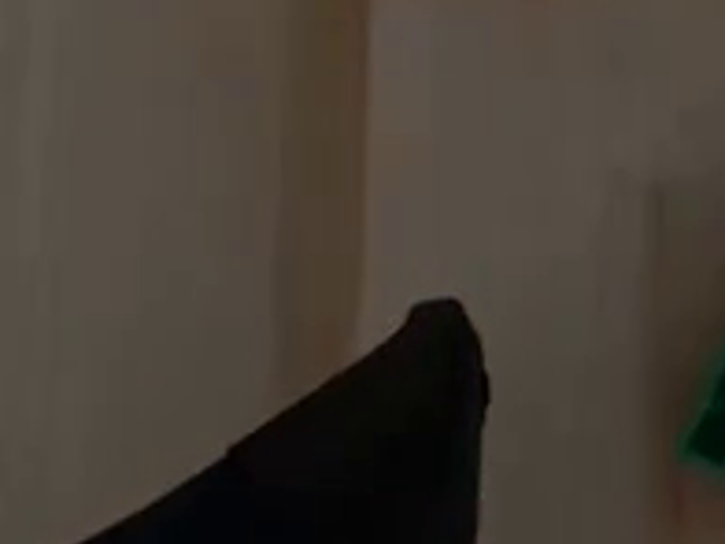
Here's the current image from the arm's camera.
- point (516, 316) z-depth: 8 inches
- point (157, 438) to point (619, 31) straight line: 4 inches
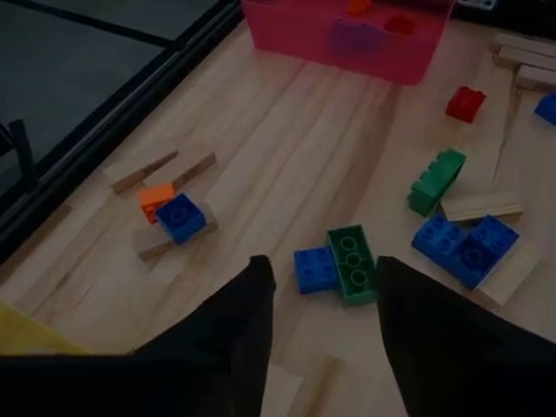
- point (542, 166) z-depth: 16 inches
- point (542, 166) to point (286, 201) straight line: 11 inches
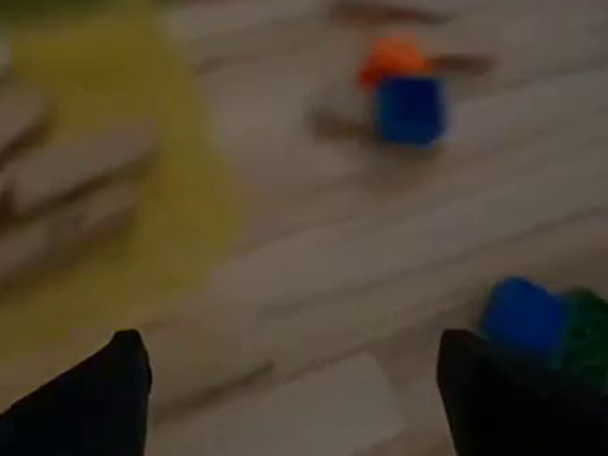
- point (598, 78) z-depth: 17 inches
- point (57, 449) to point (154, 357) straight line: 9 inches
